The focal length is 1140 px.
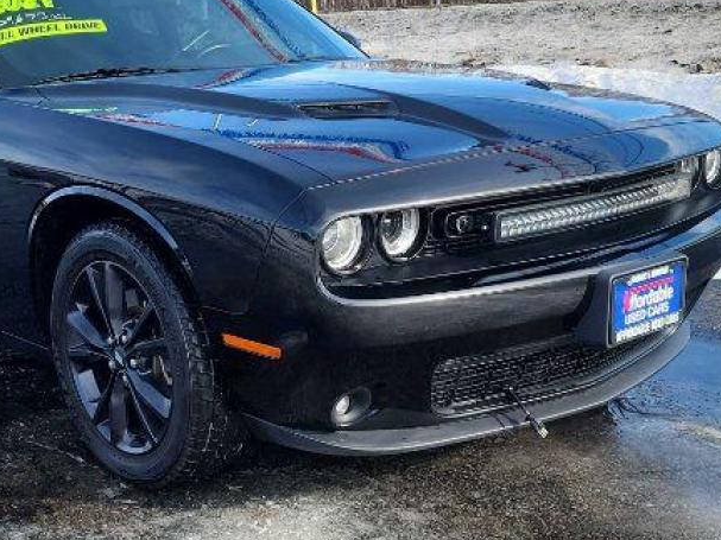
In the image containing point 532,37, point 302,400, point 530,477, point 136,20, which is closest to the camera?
point 302,400

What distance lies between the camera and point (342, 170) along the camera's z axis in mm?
2605

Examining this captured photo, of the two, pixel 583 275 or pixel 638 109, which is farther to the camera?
pixel 638 109

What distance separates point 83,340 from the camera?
319 centimetres

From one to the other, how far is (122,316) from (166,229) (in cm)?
40

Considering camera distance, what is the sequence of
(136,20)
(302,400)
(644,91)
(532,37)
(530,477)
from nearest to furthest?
(302,400) → (530,477) → (136,20) → (644,91) → (532,37)

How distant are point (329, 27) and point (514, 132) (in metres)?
1.80

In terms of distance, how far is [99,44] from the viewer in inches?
147

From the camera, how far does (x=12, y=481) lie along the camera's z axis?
3.20m

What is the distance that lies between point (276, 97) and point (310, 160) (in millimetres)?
615

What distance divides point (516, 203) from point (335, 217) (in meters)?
0.52

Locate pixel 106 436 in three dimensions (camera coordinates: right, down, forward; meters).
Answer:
(-0.73, 0.47, 3.21)

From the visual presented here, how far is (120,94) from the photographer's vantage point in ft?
11.0

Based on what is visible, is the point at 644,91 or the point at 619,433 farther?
the point at 644,91

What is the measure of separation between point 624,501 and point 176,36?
2.13m

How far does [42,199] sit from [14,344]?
22.7 inches

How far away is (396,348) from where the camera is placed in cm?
264

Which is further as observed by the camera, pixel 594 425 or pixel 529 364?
pixel 594 425

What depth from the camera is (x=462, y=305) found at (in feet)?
8.78

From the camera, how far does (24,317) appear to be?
3.41 metres

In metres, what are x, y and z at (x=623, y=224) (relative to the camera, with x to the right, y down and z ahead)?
(0.69, -0.12, 3.07)

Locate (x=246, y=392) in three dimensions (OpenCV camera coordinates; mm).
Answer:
(-280, 299, 2769)

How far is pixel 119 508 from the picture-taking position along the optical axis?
3.02m
